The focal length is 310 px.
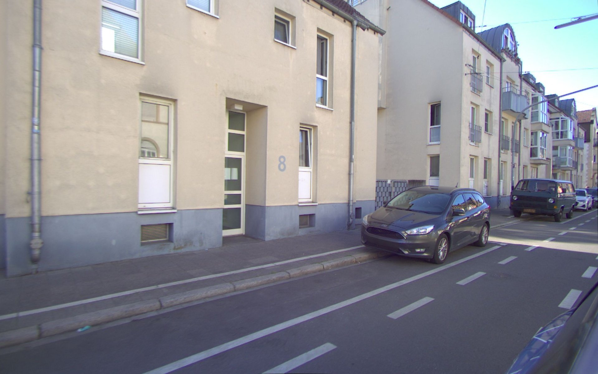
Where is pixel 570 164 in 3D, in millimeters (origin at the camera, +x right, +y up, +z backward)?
(28252, 1859, -31678)

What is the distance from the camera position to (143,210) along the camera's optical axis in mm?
5891

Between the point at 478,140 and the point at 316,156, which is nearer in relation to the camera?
the point at 316,156

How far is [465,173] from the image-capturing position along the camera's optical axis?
1565 cm

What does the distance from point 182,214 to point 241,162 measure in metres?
2.46

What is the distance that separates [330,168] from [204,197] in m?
4.07

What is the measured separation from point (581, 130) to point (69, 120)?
51490mm

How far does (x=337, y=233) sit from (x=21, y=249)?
6.80 m

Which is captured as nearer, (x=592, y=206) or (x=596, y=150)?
(x=592, y=206)

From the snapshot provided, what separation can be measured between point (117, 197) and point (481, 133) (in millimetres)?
17835

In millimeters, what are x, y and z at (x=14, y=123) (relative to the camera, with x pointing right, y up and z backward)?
(-4250, 874, -4689)

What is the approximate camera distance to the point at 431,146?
1661 cm

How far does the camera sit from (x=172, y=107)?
6437mm

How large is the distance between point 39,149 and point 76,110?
2.71ft

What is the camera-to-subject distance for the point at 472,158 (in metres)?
16.8

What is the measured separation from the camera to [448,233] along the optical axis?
6.25m

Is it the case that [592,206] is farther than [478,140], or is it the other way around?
[592,206]

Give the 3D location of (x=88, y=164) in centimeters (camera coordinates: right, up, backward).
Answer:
(-355, 32, -534)

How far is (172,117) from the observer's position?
645 centimetres

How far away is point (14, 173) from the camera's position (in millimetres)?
4693

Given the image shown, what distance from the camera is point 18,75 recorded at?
4713 millimetres

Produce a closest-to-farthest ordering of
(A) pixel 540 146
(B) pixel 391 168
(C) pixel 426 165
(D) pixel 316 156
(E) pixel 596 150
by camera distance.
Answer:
1. (D) pixel 316 156
2. (C) pixel 426 165
3. (B) pixel 391 168
4. (A) pixel 540 146
5. (E) pixel 596 150

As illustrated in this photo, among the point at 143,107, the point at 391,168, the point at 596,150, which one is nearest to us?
the point at 143,107
